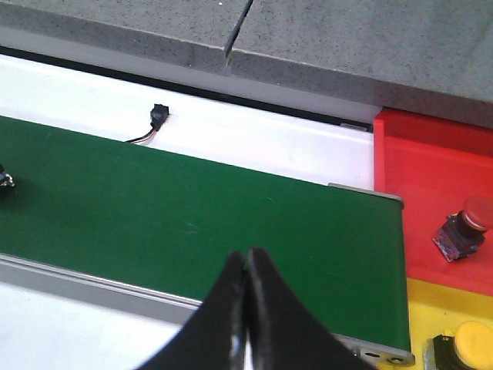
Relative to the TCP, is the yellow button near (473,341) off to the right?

Yep

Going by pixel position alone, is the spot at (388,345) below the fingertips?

Yep

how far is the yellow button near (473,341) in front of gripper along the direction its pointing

13.9 cm

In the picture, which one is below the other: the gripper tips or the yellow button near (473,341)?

The yellow button near (473,341)

